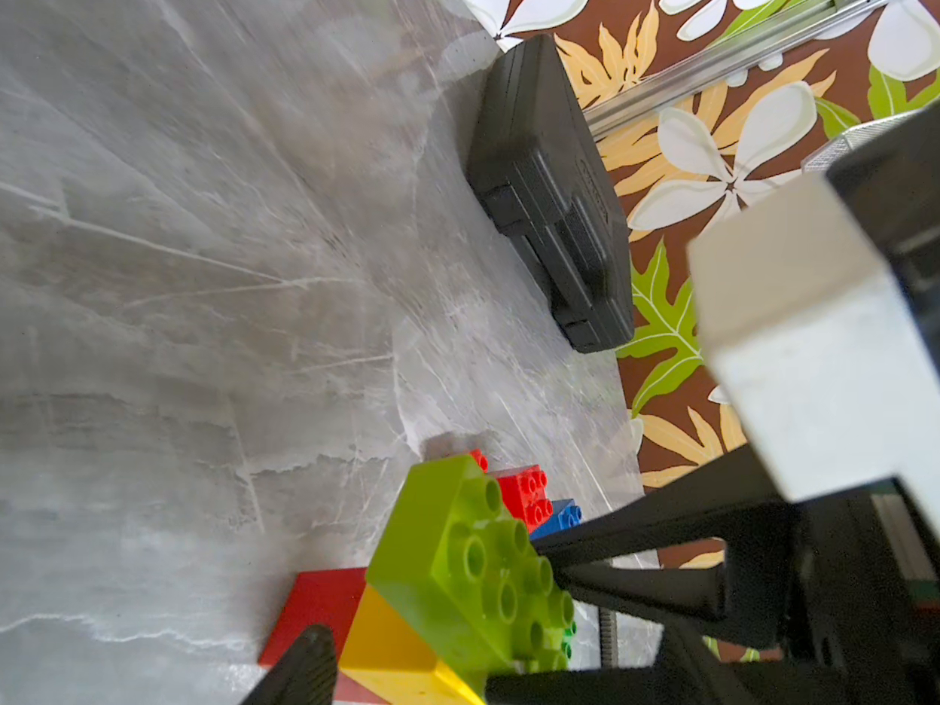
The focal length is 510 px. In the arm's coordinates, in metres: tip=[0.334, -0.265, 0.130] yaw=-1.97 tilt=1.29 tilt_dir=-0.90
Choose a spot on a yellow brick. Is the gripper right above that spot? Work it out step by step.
Yellow brick: at (390, 659)
Where the gripper would land: (495, 654)
Offset right in the picture ≈ 0.031 m (measured parallel to the ground, though from here the point appears left of the landing spot)
Offset up in the picture ≈ 0.001 m
Picture right, in the arm's axes = (cos(yaw), sin(yaw)) = (cos(-1.97), sin(-1.97)) = (-0.389, -0.921)
Picture up, in the arm's axes = (-sin(yaw), cos(yaw)) = (0.921, -0.389)
Move = offset right * picture right + offset up * picture up = 0.031 * (-0.389, -0.921) + 0.001 * (0.921, -0.389) = (-0.011, -0.029) m
New position = tip + move = (0.334, -0.265) + (-0.011, -0.029) = (0.323, -0.294) m
Length of the move = sqrt((-0.011)^2 + (-0.029)^2) = 0.031 m
Lined up (within 0.02 m)? 0.031 >= 0.02, so no
